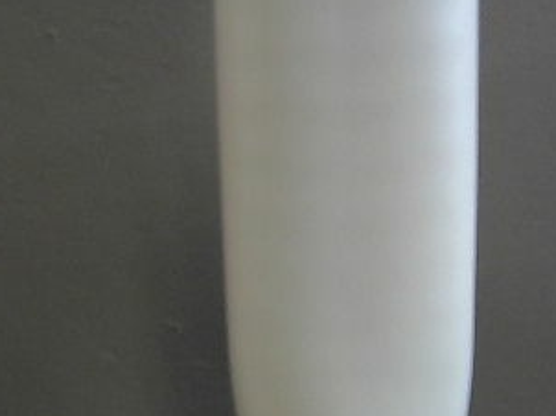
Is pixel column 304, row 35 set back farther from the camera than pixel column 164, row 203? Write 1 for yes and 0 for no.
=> 0
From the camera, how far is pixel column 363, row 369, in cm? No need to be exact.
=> Maybe 11 cm.
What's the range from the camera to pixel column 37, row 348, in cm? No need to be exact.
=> Around 36 cm.
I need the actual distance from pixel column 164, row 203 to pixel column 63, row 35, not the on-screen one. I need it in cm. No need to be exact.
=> About 8 cm.
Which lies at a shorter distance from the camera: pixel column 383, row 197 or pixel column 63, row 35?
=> Going with pixel column 383, row 197.
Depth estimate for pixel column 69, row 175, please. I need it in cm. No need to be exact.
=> That's 35 cm.
